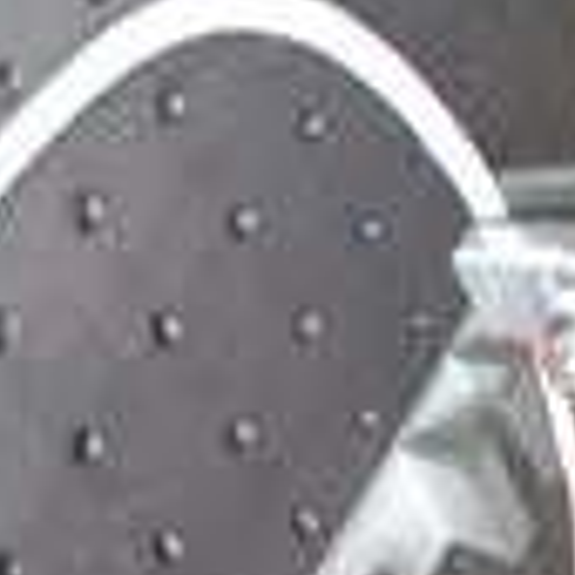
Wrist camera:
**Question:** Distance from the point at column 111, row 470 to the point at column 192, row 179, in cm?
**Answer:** 5.1 cm

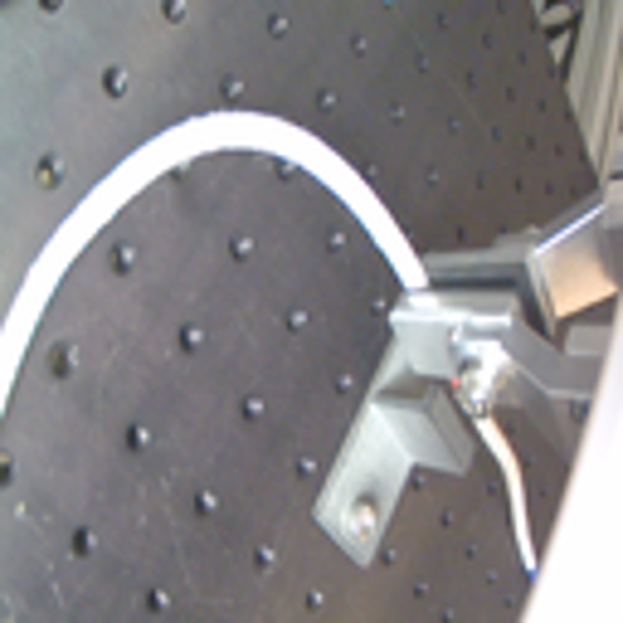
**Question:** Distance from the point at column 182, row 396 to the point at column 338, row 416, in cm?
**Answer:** 5.7 cm

